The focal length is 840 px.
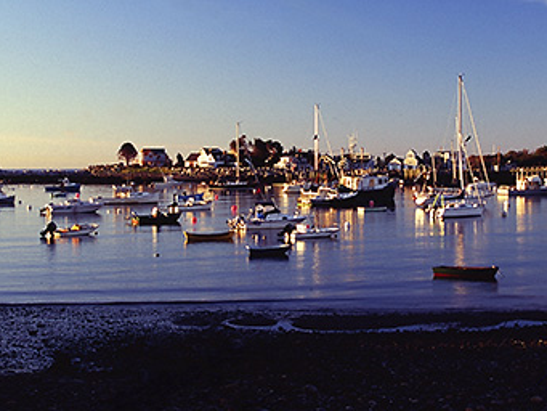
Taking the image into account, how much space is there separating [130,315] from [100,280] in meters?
9.23

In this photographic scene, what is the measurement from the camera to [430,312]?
2236 centimetres

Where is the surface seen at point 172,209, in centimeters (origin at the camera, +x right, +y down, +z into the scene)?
(-701, 29, 6039)

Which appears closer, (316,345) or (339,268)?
(316,345)

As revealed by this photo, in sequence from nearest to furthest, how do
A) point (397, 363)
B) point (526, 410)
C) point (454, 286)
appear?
point (526, 410)
point (397, 363)
point (454, 286)

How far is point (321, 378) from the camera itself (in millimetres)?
14995

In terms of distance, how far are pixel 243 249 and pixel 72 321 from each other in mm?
19867

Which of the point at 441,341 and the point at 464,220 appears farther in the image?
the point at 464,220

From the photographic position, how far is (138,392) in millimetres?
14686

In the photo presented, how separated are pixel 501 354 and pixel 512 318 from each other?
492cm

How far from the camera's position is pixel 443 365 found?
1557 cm

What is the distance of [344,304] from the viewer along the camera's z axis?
2457 cm

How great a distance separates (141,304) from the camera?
25.4 metres

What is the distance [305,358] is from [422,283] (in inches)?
496

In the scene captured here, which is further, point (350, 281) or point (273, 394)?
point (350, 281)

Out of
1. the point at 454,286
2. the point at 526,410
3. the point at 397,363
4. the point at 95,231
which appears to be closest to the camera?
the point at 526,410

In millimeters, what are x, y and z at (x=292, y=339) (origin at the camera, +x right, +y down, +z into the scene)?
(442, 2991, 18751)

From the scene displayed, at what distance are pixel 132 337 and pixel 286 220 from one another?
3330cm

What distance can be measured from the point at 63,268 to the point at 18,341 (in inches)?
637

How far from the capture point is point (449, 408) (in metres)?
12.7

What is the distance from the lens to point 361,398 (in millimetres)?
13477

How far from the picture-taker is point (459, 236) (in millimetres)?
48405

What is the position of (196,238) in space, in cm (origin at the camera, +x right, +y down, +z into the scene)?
(-410, 179, 4625)
